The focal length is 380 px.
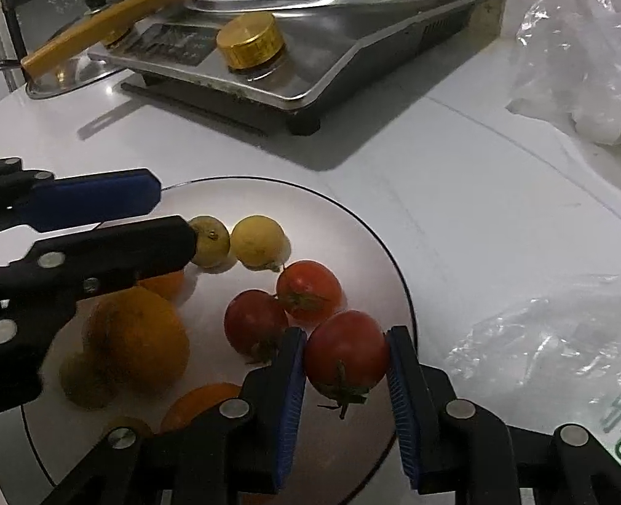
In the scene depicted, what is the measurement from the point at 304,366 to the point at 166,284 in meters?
0.09

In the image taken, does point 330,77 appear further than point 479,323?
Yes

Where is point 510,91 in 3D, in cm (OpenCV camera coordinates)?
(18.2, -14.7, 29.0)

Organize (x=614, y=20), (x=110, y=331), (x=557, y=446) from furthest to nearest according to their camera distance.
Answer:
(x=614, y=20) → (x=110, y=331) → (x=557, y=446)

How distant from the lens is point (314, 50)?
0.679 feet

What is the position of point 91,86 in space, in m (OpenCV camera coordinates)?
(-0.304, -0.220, 0.418)

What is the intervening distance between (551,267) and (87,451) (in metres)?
0.25

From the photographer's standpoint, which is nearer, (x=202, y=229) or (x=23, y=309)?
(x=23, y=309)

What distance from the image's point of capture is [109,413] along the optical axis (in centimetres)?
14.0

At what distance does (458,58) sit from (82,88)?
0.49 meters

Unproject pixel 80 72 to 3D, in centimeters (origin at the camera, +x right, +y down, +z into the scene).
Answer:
(-36.5, -26.9, 45.9)

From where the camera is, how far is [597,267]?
6.96 inches

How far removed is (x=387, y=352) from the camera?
0.11 m

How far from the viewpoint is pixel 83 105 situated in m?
0.38

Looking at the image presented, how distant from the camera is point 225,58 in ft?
0.69

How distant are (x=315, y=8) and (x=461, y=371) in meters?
0.28

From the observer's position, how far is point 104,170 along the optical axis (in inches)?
10.85

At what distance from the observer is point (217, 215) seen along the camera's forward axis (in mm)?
195

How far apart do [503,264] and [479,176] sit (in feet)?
0.25

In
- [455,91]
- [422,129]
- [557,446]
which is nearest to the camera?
[557,446]

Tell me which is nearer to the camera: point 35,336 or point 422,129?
point 35,336

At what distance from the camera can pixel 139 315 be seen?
127 mm

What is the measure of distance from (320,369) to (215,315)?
8.2 cm
